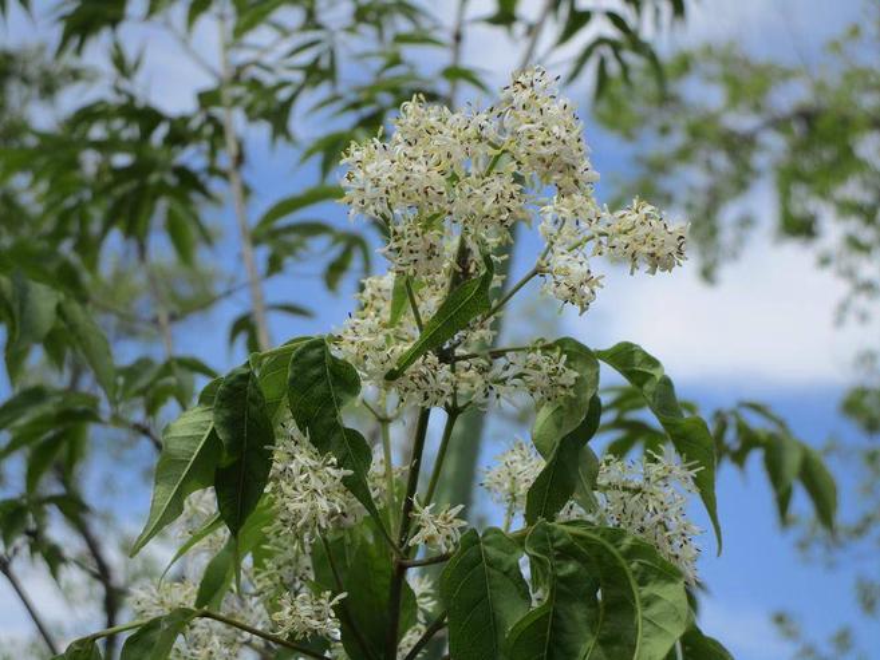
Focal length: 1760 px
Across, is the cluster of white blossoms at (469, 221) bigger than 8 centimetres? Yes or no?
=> yes
